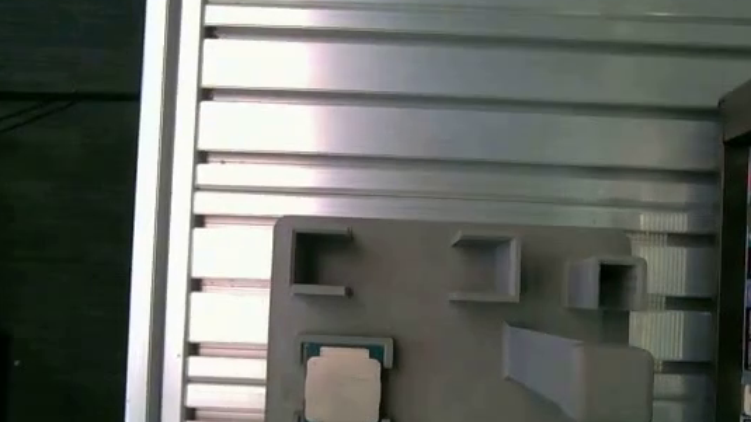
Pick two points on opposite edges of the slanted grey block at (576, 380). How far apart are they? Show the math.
True size ≈ 2.8 cm
Endpoints: (570, 417), (583, 342)
Apparent size = √((583 - 570)² + (417 - 342)²) = 76 px
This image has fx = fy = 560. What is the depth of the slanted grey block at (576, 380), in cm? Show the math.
Distance = focal length × true size / apparent size = 560 × 2.8 / 76 = 20.6 cm
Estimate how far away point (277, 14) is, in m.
0.35
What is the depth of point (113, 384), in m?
1.18
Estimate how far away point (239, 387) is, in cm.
34.3
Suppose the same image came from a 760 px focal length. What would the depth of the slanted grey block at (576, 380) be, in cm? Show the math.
Distance = focal length × true size / apparent size = 760 × 2.8 / 76 = 28.0 cm
